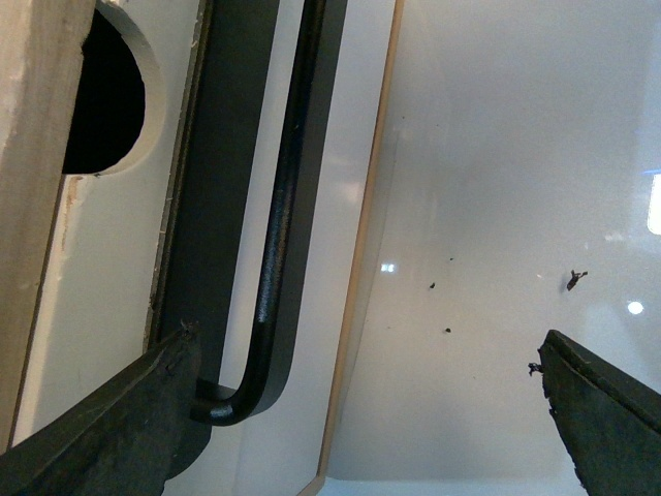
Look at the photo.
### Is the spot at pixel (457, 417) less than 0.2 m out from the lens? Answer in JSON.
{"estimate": false}

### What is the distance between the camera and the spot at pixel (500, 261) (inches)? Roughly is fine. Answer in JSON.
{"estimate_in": 9}

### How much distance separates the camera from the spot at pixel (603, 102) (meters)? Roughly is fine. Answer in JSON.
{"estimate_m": 0.23}

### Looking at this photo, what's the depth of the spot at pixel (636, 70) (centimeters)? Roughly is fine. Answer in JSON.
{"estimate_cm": 22}

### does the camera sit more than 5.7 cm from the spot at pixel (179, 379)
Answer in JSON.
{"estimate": true}

